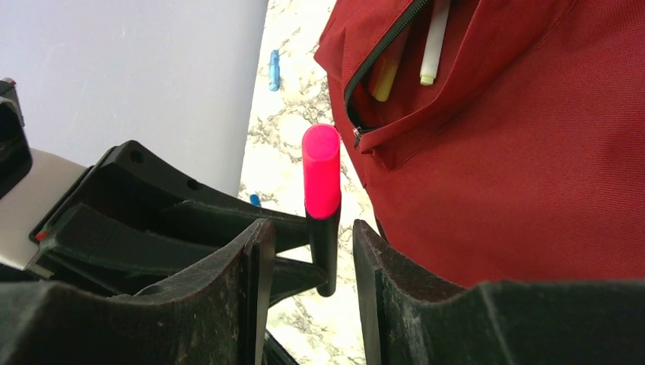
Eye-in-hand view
the highlighter at pixel <321, 140> - width - 0.015 m
d(the white pen at pixel <437, 45>, the highlighter at pixel <321, 140>) - 0.185 m
greater camera distance (the white pen, the highlighter at pixel <321, 140>) - the white pen
range to the black zipper - 0.292 m
